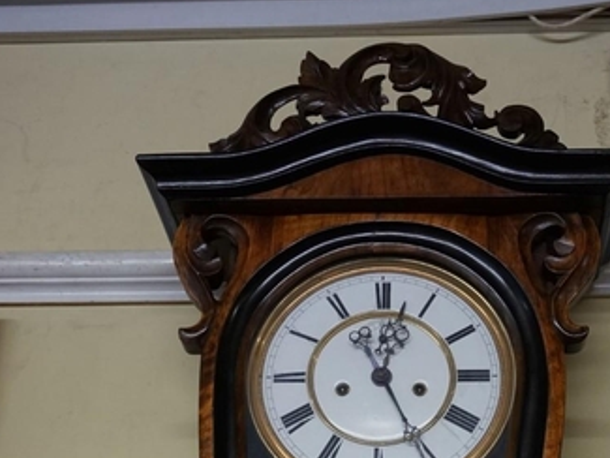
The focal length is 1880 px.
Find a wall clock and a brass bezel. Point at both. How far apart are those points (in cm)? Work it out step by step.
Wall clock: pixel (385, 336), depth ≈ 140.9 cm
Brass bezel: pixel (381, 269), depth ≈ 142.6 cm
Gap in the image plane ≈ 5.1 cm
Depth gap = 142.6 - 140.9 = 1.7 cm
Distance = √(gap in the image plane² + depth gap²) = √(5.1² + 1.7²) = 5.4 cm
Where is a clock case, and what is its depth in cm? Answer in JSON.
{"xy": [385, 213], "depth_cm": 142.7}
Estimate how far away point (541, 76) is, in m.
1.729
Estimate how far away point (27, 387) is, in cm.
159.8
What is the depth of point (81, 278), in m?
1.633
